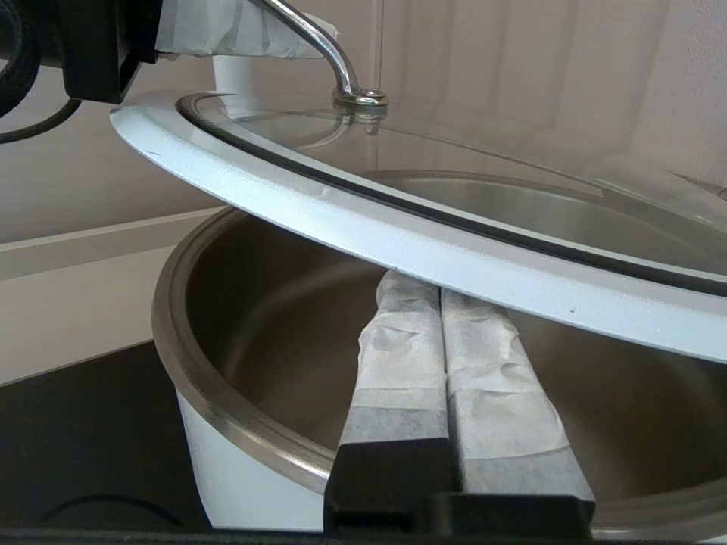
[INFO] closer to viewer the spot at [388, 45] vs the spot at [248, 35]: spot at [248, 35]
[INFO] Euclidean the spot at [90, 216]–the spot at [388, 45] (cm): 42
[INFO] range delta the spot at [66, 208] minus the spot at [681, 125] (cm): 17
[INFO] camera depth of the spot at [329, 364] (cm): 35
